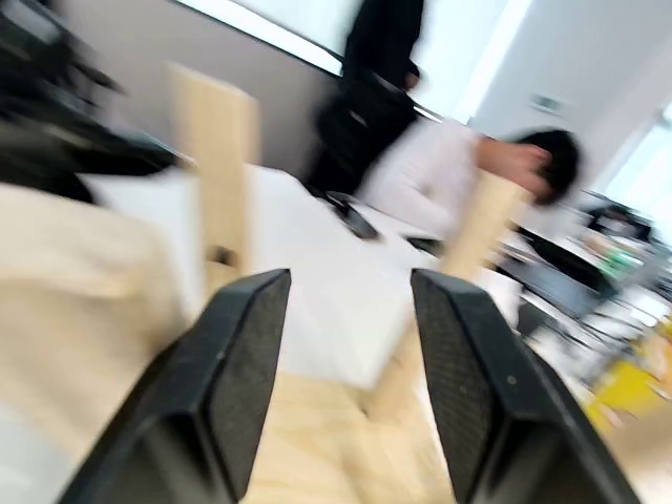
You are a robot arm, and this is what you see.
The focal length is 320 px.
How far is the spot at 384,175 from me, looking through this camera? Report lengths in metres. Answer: 0.892m
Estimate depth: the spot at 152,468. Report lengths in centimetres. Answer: 5.1cm
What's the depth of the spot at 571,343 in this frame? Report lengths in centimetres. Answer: 65.1cm
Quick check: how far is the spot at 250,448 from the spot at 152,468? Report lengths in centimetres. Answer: 2.3cm
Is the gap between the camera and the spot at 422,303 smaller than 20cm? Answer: yes
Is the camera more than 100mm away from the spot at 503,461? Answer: no
